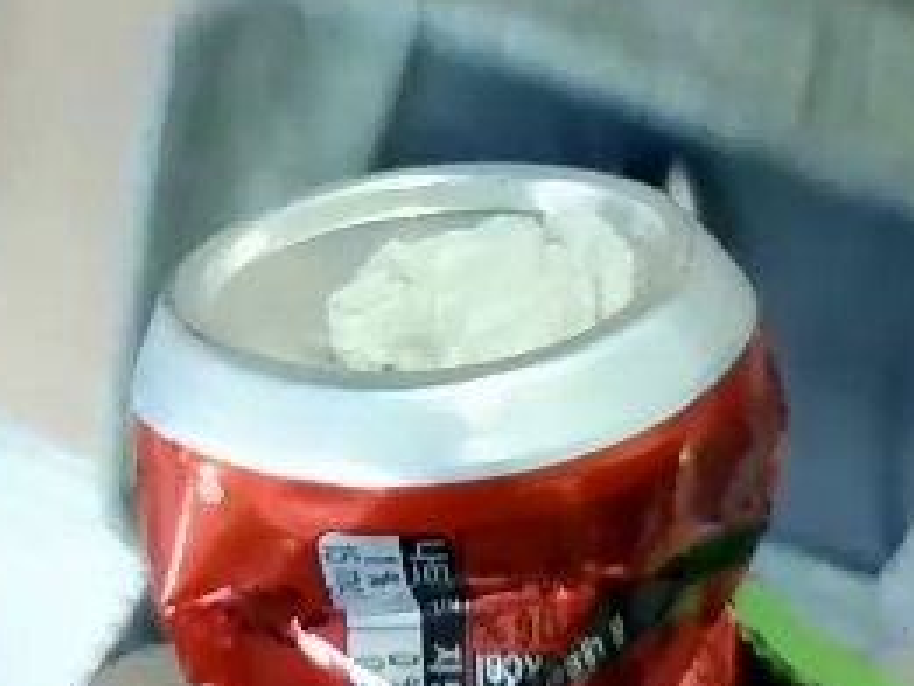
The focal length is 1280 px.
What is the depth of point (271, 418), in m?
0.09
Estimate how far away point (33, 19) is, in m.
0.38
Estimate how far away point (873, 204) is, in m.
0.34
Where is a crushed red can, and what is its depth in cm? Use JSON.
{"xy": [442, 586], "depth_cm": 8.8}
